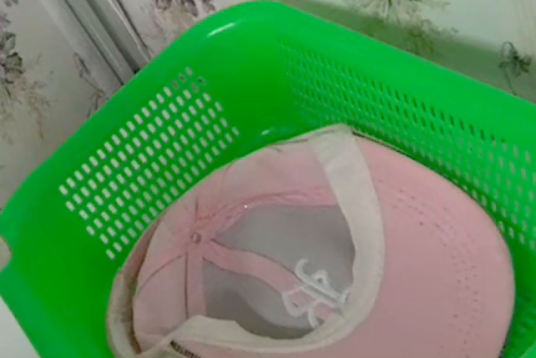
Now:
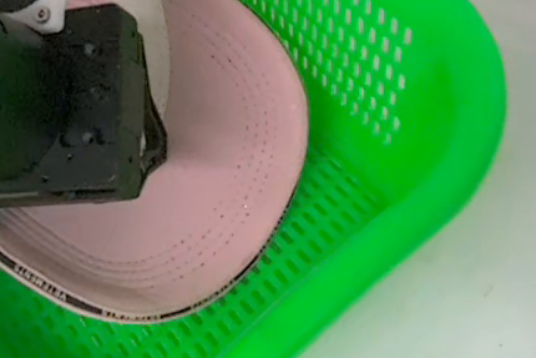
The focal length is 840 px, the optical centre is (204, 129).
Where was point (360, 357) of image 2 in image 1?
out of view
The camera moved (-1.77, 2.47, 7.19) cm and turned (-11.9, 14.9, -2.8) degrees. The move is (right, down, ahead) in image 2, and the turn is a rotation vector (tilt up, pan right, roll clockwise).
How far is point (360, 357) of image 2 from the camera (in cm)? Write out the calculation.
Same point in image 1: out of view, so can't triangulate
Estimated depth ~ 35.1 cm
